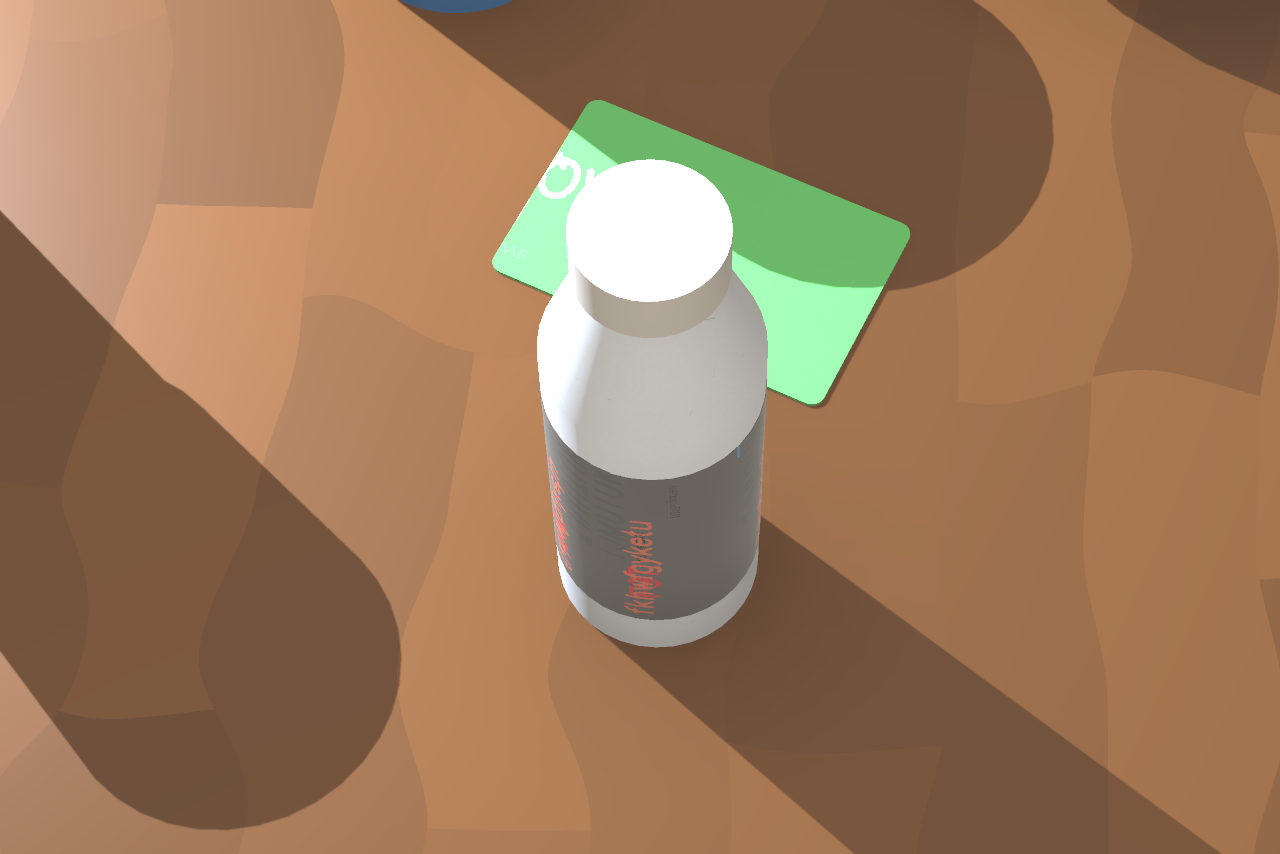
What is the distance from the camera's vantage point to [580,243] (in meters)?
0.495

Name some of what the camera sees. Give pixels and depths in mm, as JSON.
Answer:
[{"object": "bottle", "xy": [654, 408], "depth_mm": 516}]

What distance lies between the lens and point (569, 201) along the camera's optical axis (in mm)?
661

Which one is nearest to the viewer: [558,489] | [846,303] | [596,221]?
[596,221]

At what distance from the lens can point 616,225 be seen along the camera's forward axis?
497 mm

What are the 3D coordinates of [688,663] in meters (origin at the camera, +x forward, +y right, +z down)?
(0.606, 0.011, 0.052)

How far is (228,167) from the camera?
668 mm

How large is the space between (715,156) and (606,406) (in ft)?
0.531

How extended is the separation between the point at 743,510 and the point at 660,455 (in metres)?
0.047

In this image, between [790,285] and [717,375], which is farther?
[790,285]

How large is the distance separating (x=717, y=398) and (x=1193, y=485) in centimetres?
15.3

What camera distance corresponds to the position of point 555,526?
0.593 metres

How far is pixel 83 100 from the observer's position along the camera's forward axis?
678 mm

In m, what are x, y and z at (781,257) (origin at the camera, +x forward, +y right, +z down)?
(0.653, 0.033, -0.040)

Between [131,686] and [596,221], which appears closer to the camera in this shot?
[596,221]

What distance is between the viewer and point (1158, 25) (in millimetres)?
683

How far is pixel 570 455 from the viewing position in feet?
1.776

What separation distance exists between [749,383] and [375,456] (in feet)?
0.439
